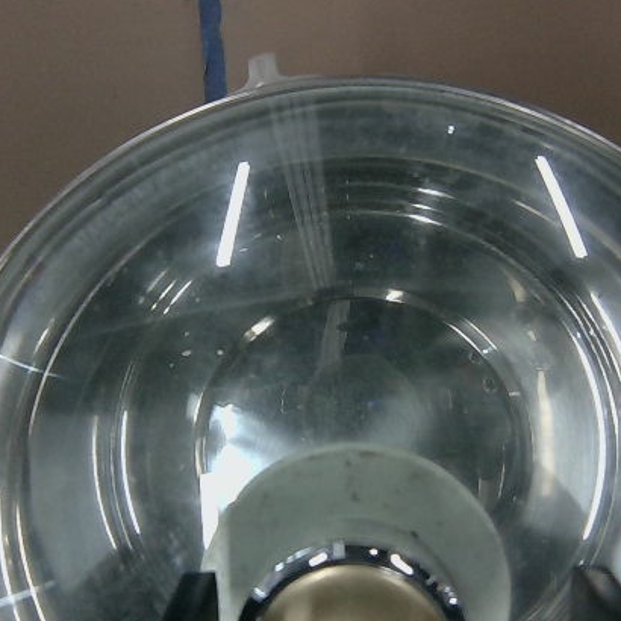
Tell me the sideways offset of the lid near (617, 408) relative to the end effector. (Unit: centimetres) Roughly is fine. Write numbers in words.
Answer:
Right eight centimetres.
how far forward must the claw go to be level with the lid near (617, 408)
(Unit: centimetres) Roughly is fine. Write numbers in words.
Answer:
Eight centimetres.
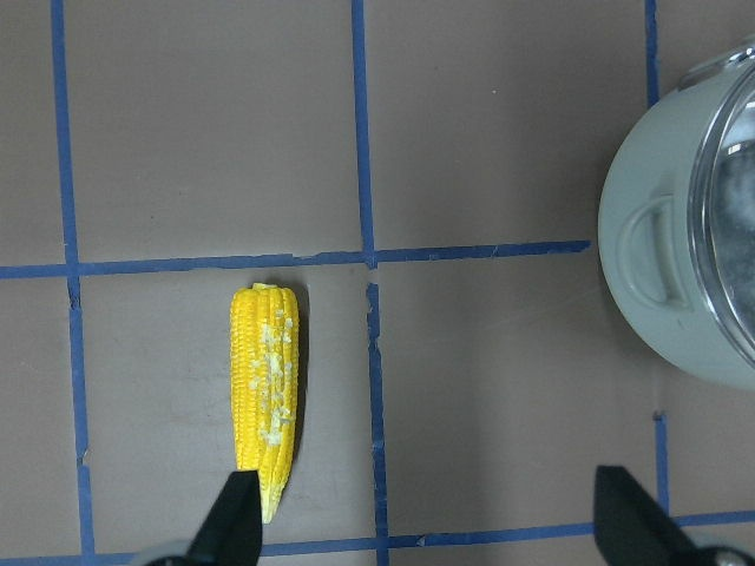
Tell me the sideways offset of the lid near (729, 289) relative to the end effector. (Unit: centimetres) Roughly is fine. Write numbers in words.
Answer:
Right twenty centimetres.
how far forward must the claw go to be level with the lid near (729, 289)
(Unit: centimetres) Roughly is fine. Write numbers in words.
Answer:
Eighteen centimetres.
